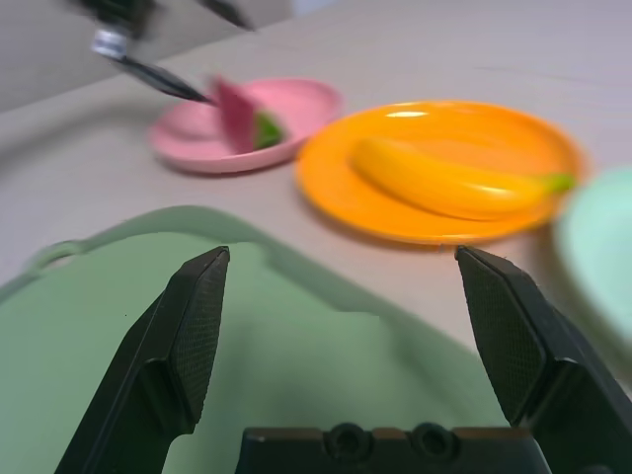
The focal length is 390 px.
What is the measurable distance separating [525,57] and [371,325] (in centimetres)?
44.8

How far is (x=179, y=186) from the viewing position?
0.35 m

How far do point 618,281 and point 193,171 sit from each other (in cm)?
33.0

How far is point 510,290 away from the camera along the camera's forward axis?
95 millimetres

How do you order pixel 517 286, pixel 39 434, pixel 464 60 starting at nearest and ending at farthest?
pixel 517 286, pixel 39 434, pixel 464 60

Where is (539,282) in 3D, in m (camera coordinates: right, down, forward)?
(0.130, 0.026, 0.219)

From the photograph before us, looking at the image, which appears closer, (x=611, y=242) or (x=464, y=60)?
(x=611, y=242)

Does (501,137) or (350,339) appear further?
(501,137)

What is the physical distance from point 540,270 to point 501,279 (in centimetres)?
15.4

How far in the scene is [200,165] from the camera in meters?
0.35

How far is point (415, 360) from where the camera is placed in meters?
0.19

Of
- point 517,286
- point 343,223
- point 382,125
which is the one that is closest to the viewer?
point 517,286

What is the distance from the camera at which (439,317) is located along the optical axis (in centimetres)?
21.0

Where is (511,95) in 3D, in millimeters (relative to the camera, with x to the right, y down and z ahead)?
(210, -149, 404)

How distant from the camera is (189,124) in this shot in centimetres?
42.5

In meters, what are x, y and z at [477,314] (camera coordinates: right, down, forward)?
(0.048, 0.022, 0.111)

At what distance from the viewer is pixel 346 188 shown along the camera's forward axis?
0.30m

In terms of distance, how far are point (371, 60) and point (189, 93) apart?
0.29m

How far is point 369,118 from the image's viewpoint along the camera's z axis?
362mm

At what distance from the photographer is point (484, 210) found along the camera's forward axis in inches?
9.87

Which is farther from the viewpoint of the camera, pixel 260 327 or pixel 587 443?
pixel 260 327

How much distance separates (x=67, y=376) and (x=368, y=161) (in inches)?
9.42

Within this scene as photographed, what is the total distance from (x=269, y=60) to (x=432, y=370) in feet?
1.81
